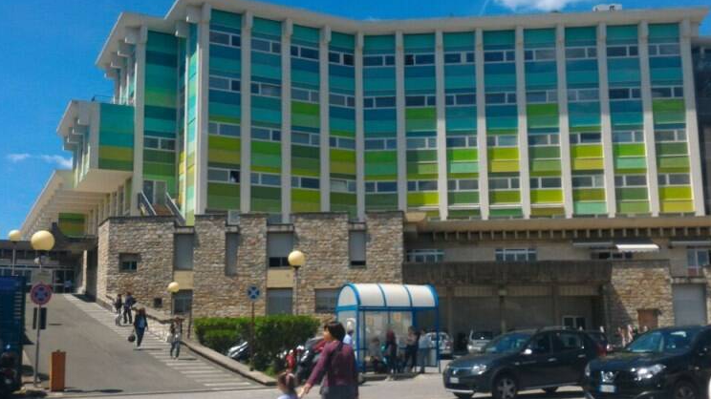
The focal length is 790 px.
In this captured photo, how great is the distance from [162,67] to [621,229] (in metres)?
32.4

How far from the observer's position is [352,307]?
26277mm

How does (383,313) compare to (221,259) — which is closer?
(383,313)

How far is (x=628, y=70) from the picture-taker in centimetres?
5559

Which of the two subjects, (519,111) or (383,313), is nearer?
(383,313)

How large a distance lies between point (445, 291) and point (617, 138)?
1917cm

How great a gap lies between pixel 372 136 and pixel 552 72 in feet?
44.7

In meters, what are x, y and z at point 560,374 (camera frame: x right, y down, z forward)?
(4.62, 3.96, 17.77)

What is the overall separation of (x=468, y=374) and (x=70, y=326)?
22.8 metres

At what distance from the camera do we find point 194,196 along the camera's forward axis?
5008cm

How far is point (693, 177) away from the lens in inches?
2117

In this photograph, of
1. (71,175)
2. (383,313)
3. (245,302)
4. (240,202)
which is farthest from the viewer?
(71,175)

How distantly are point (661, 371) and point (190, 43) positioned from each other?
1758 inches

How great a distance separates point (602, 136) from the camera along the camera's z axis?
54784 mm

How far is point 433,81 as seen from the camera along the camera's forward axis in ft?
186

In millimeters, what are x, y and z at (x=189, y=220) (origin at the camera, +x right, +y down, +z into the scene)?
(-10549, 1369, 50838)

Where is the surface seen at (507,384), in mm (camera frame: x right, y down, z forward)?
(3334, 4044, 17254)

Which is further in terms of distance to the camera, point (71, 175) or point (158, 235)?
point (71, 175)

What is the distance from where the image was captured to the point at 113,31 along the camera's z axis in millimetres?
56112

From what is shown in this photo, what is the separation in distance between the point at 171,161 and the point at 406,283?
20.1m

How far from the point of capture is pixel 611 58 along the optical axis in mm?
55941

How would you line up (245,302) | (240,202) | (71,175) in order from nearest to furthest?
1. (245,302)
2. (240,202)
3. (71,175)

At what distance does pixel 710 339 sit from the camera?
14468mm
